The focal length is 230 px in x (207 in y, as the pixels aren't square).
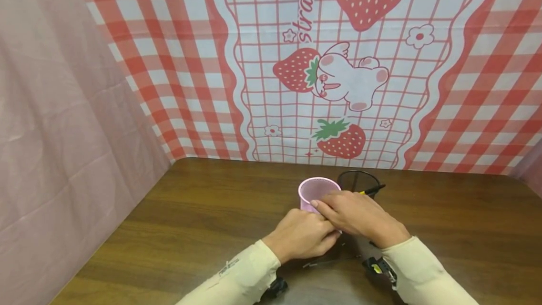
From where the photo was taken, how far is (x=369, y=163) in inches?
26.60

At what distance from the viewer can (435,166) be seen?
64.0 centimetres

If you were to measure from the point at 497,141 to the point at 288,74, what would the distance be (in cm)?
54.5

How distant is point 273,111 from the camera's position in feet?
1.94

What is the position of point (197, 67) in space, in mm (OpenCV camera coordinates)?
(-165, -213, 526)

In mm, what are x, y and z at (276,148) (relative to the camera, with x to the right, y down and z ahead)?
(18, -12, 693)

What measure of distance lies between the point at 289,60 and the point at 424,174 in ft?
1.71

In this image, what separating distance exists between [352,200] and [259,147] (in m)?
0.36

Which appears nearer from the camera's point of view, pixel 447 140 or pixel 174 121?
pixel 447 140

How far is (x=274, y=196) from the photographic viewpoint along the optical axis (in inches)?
24.20

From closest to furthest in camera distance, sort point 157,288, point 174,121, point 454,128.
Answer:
1. point 157,288
2. point 454,128
3. point 174,121

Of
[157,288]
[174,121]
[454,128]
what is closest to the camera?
[157,288]

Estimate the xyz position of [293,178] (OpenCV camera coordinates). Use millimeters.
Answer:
(66, 84, 680)

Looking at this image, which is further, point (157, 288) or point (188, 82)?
point (188, 82)

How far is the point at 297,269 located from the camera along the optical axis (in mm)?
453

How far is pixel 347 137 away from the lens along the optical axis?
62.1 centimetres

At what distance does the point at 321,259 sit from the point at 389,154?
1.210ft

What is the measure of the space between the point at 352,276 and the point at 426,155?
41.3 centimetres

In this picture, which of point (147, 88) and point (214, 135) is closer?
point (147, 88)

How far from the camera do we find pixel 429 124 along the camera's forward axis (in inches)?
21.36

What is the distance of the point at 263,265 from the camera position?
0.36 m

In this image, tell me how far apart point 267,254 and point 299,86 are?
0.40 m

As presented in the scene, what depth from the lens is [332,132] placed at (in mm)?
617
